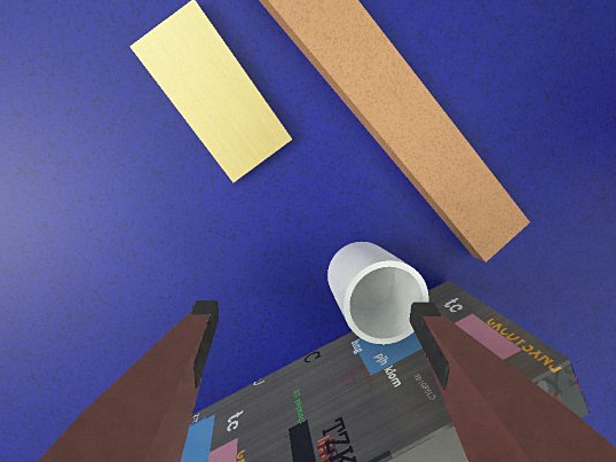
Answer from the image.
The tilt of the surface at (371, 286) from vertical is 90°.
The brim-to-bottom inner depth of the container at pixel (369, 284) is 27 mm.
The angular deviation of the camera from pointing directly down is 14°.
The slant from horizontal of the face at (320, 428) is 90°.
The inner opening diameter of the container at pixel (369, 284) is 29 mm.
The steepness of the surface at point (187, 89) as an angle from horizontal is 0°.
